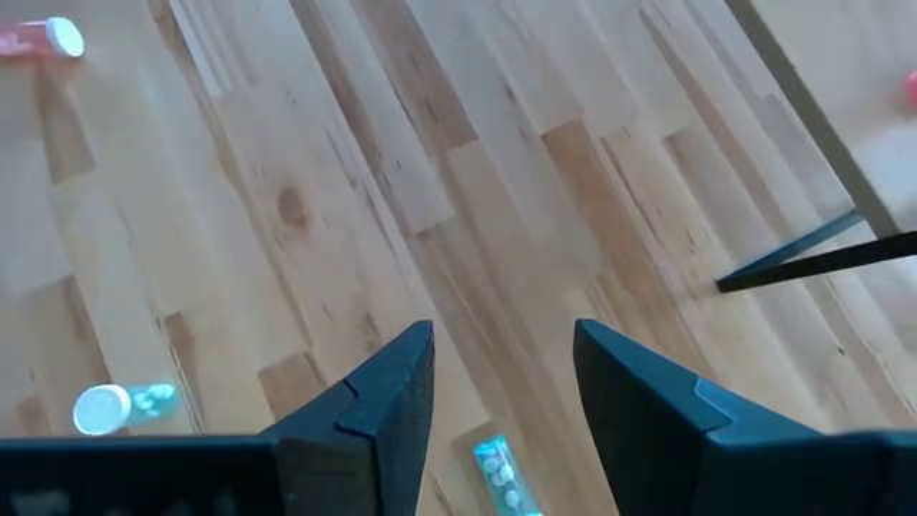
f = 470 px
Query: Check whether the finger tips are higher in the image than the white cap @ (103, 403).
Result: yes
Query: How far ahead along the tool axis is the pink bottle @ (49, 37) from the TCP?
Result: 279 mm
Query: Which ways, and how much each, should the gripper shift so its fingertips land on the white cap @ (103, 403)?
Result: left by 212 mm / down by 109 mm / forward by 114 mm
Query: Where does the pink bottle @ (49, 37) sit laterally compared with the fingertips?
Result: left by 320 mm
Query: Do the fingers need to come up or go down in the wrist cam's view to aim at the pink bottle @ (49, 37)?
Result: up
